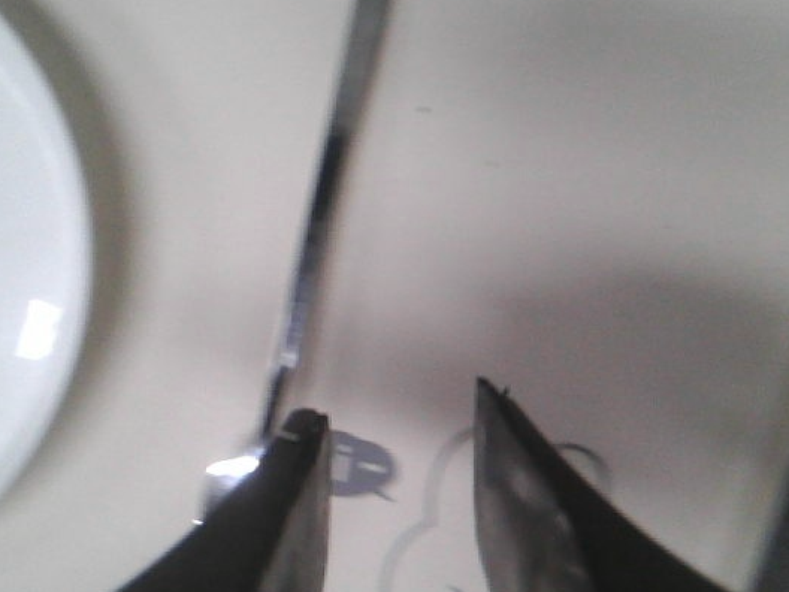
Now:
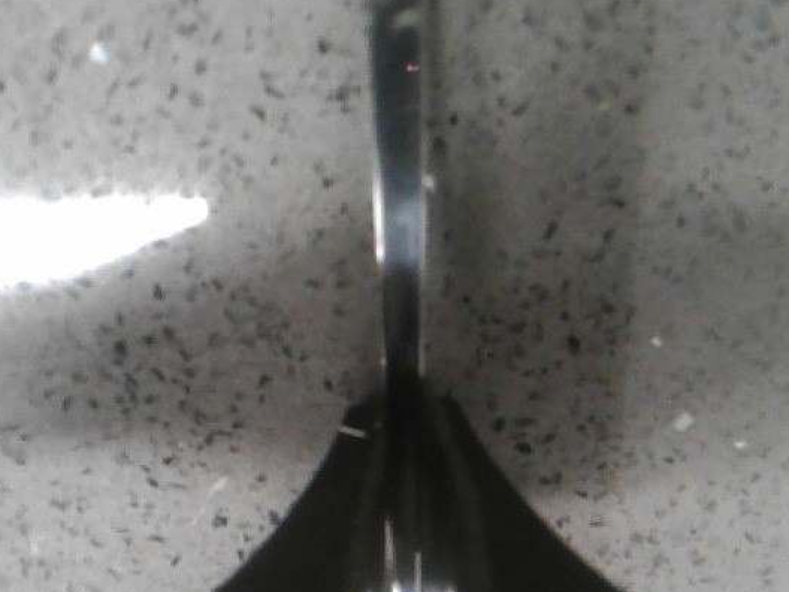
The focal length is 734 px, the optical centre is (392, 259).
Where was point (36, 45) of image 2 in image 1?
out of view
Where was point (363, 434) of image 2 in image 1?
on the gripper
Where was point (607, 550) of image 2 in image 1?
out of view
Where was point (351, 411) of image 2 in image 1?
on the gripper
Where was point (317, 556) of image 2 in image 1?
on the gripper
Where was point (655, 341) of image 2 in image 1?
out of view
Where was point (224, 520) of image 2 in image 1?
out of view
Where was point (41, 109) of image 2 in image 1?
out of view
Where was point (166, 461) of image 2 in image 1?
out of view
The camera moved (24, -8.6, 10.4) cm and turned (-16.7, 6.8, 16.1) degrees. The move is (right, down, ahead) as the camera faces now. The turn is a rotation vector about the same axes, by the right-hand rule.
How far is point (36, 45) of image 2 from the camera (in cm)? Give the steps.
Match in image 1: out of view, so can't triangulate
Depth ≈ 9.9 cm
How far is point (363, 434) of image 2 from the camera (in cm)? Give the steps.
Match in image 1: it moves with the camera, so can't triangulate
Depth ≈ 10.1 cm
